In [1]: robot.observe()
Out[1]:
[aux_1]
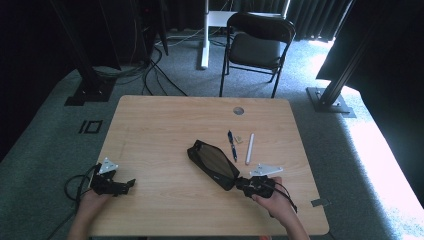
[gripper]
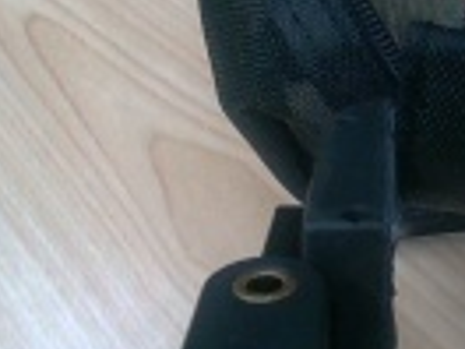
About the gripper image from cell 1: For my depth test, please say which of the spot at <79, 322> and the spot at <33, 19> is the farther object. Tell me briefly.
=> The spot at <33, 19> is further.
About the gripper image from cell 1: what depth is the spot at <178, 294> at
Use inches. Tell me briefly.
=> I'd estimate 6.6 inches.
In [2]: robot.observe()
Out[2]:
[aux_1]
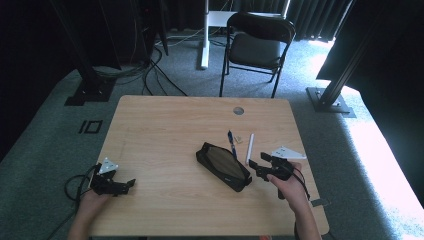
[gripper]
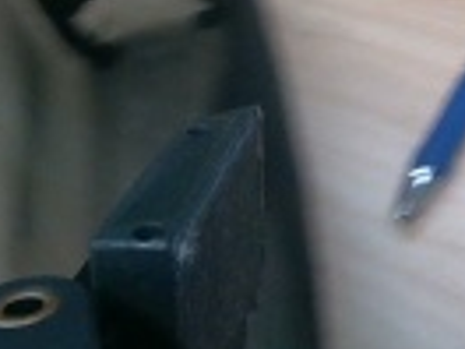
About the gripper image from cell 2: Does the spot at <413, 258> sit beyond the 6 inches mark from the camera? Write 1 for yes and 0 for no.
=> 1
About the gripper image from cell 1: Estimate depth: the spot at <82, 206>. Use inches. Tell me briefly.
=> It's about 7.3 inches away.
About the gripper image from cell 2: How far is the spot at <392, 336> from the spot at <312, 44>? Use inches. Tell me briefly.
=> It comes to 4.6 inches.
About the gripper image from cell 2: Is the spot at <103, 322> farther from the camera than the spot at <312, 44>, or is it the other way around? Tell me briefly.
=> The more distant is the spot at <312, 44>.
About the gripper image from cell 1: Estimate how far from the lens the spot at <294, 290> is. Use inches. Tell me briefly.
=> About 2.9 inches from the camera.
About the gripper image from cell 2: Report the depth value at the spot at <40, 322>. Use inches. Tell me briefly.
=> Somewhere near 2.8 inches.
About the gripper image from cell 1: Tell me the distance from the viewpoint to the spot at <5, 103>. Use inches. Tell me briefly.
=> About 8.1 inches from the camera.
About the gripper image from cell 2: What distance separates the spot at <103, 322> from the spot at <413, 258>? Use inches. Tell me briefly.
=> Roughly 5.8 inches in a straight line.
